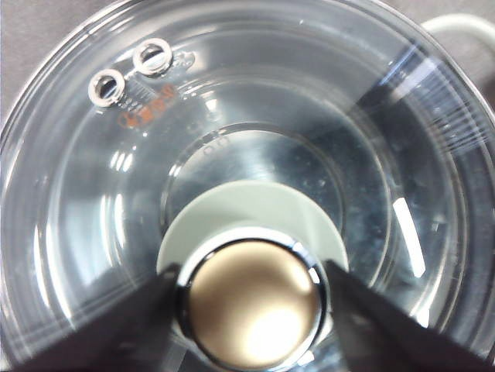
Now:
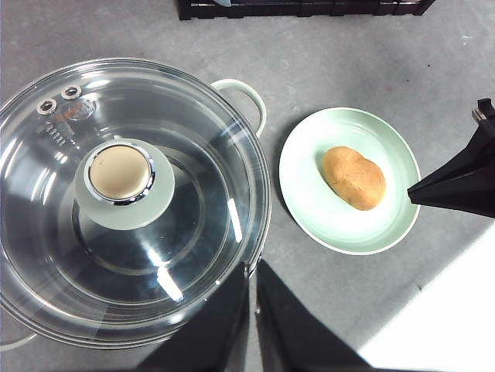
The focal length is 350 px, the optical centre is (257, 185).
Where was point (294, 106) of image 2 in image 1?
out of view
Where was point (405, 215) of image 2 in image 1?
out of view
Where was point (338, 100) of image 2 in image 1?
out of view
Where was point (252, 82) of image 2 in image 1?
out of view
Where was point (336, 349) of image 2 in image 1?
on the gripper
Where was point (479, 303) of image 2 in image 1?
out of view
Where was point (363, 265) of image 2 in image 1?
out of view
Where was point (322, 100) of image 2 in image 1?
out of view
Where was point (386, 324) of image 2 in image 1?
out of view
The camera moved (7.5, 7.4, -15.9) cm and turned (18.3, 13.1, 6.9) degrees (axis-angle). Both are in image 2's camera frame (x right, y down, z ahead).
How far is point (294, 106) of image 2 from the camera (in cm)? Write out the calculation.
Match in image 1: out of view, so can't triangulate
Estimated depth ≈ 51.2 cm
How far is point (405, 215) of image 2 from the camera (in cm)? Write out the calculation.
Match in image 1: out of view, so can't triangulate
Estimated depth ≈ 49.3 cm
